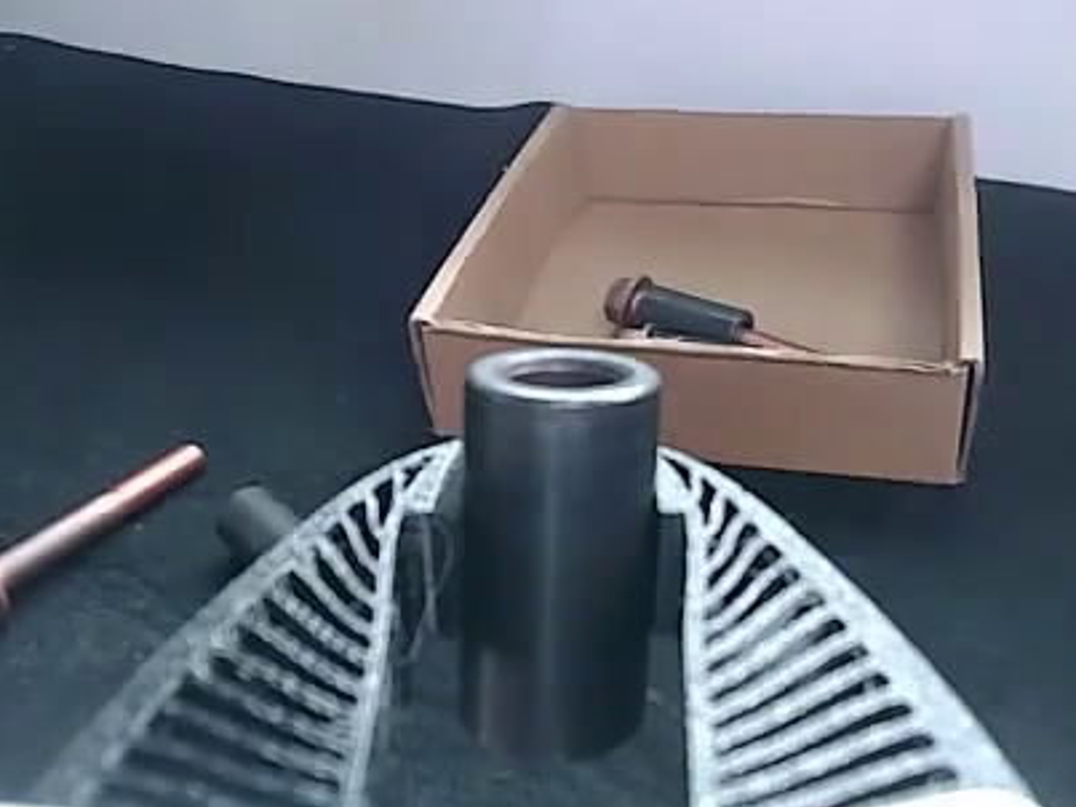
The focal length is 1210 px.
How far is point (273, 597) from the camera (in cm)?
10.6
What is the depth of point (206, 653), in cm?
9.7
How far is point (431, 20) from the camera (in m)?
0.571
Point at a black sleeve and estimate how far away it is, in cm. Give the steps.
Position in the image: (564, 551)
Edge pixels: (554, 757), (561, 351)
Size in pixels = √((561 − 554)² + (757 − 351)²) = 406 px
Actual size ≈ 4.1 cm
Distance = focal length × actual size / size in pixels = 1210 × 4.1 / 406 = 12.2 cm
